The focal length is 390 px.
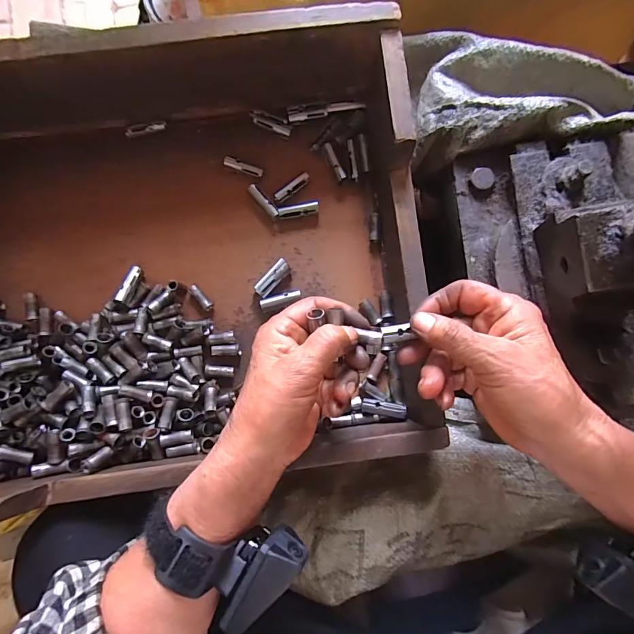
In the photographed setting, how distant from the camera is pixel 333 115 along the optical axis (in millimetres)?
365

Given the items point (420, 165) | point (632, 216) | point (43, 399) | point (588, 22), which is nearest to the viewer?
point (632, 216)

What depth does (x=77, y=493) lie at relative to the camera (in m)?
0.29

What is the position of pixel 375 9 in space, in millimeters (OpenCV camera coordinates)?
(43, -227, 289)

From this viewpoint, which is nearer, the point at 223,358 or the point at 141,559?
the point at 141,559

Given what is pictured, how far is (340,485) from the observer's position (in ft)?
1.12

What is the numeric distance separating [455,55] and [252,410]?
0.33 m

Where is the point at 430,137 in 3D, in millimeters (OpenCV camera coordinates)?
(98, -154, 337)

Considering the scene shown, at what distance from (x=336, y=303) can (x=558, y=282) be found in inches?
6.26

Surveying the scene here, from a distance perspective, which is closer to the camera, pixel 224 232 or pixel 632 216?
pixel 632 216

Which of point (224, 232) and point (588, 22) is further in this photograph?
point (588, 22)

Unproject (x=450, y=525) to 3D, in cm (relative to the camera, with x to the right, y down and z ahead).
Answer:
(11.3, 17.6, 33.0)

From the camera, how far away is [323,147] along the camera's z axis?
1.179ft

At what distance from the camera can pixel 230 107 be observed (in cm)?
36.5

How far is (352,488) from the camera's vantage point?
0.34m

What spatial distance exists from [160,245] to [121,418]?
15.7 centimetres

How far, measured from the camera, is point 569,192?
0.970 feet

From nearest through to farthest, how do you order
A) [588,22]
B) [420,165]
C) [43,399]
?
1. [43,399]
2. [420,165]
3. [588,22]

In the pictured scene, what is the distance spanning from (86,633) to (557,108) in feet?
1.58

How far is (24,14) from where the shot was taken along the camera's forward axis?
2.867 feet

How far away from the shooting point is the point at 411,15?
49.7 centimetres

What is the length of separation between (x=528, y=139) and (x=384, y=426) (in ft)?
0.87

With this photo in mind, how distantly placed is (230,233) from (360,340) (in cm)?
17.6
